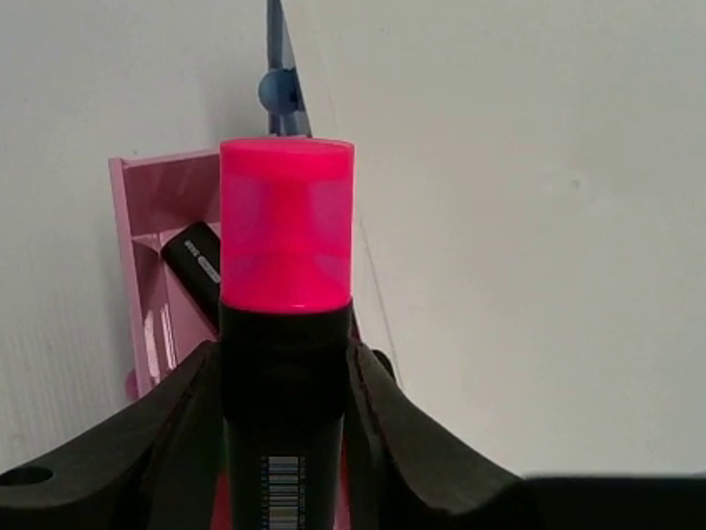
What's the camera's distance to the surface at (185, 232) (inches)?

About 11.0 in.

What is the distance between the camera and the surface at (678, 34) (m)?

About 0.259 m.

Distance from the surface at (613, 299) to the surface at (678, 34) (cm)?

About 11.1 cm.

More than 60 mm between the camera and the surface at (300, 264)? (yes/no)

Yes.

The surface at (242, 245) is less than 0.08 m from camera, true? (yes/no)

No.

